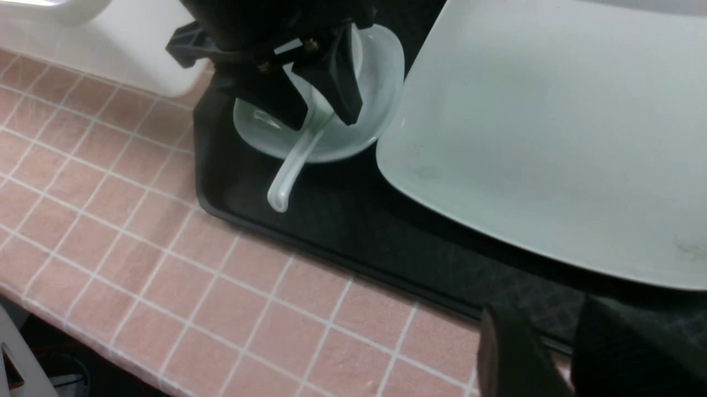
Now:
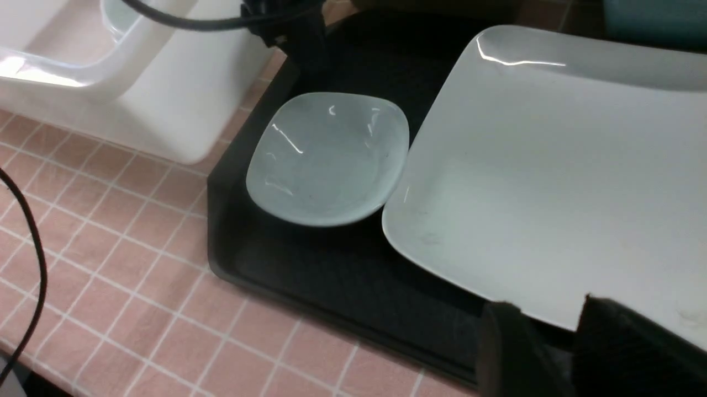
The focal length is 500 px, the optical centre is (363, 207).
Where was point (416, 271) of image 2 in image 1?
[411, 206]
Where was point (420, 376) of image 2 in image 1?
[413, 309]
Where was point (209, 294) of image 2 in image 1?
[199, 231]
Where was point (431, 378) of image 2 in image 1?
[425, 311]
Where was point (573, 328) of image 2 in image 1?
[570, 261]
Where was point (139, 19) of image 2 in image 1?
out of view
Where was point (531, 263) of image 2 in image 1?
[529, 197]
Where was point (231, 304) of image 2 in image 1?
[222, 240]
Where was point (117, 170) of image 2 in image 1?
[100, 104]
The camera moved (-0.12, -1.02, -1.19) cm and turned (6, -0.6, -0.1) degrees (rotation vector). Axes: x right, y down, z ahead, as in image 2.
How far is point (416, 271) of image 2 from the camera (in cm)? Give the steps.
Match in image 1: (411, 206)
Lens distortion: small
Corrected for the turn = (411, 206) rotated by (-6, 0.6, 0.1) degrees = (417, 259)
Shift in y = 259 - 271 = -12 px
Pixels from centre = 259 - 207 = 52 px
Depth = (focal length * move down - pixels from centre * move ahead) / shift = (500 * (-1.02) - 52 * (-1.19)) / (-12) = (-510 - (-61.88)) / (-12) = -448.12 / (-12) = 37.3 cm
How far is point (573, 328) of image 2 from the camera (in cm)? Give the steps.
Match in image 1: (570, 261)
Lens distortion: small
Corrected for the turn = (570, 261) rotated by (-6, 0.6, 0.1) degrees = (580, 316)
Shift in y = 316 - 328 = -12 px
Pixels from centre = 316 - 207 = 109 px
Depth = (focal length * move down - pixels from centre * move ahead) / shift = (500 * (-1.02) - 109 * (-1.19)) / (-12) = (-510 - (-129.71)) / (-12) = -380.29 / (-12) = 31.7 cm
